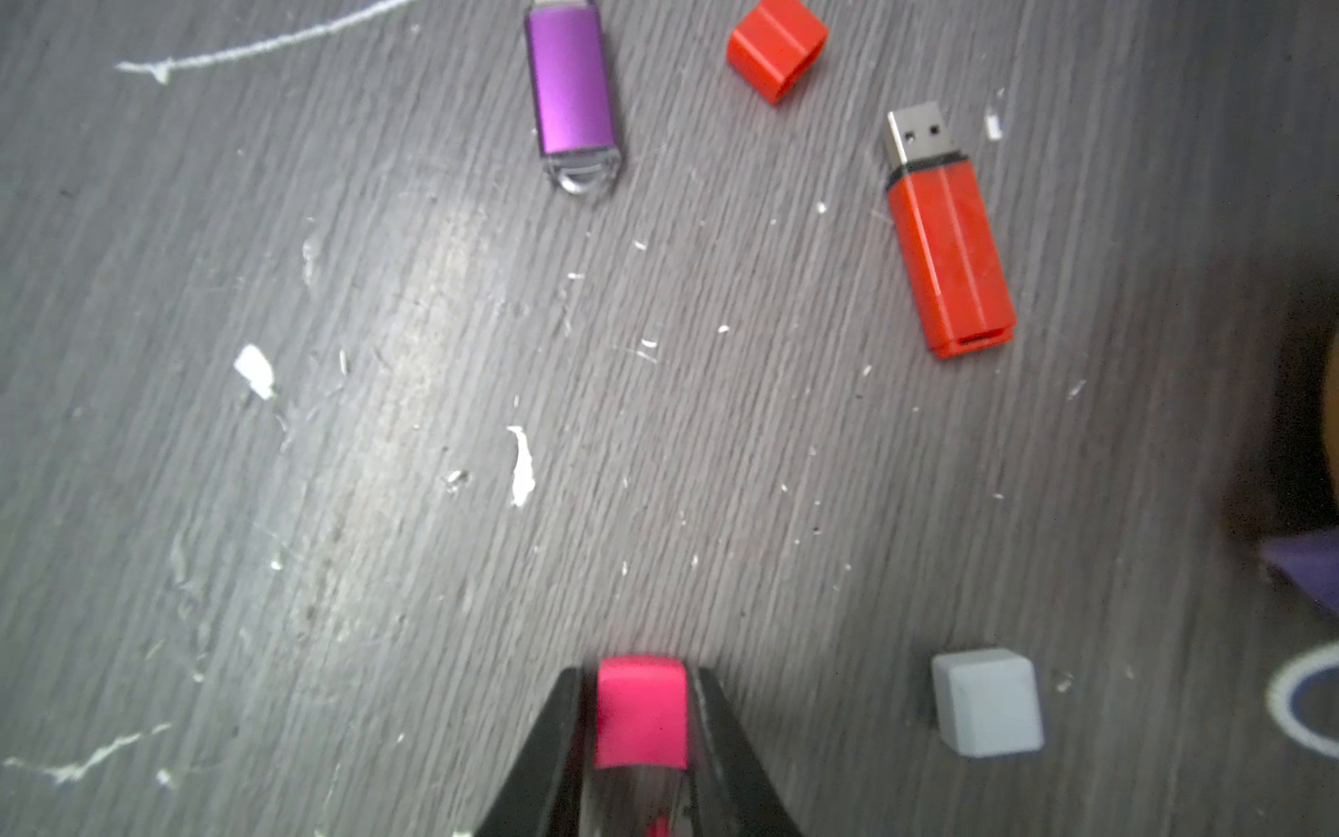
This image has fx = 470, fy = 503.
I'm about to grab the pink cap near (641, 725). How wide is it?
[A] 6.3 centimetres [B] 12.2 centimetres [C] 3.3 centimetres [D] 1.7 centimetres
[D]
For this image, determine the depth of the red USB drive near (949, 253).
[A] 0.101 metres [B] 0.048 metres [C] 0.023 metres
[A]
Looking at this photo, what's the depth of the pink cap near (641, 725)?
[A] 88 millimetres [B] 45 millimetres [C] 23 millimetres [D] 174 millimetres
[A]
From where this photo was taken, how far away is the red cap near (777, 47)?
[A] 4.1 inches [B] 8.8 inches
[A]
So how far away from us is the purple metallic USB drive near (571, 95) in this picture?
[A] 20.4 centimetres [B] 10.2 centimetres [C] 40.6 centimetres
[B]
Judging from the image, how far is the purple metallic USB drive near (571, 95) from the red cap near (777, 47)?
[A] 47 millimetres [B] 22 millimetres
[A]
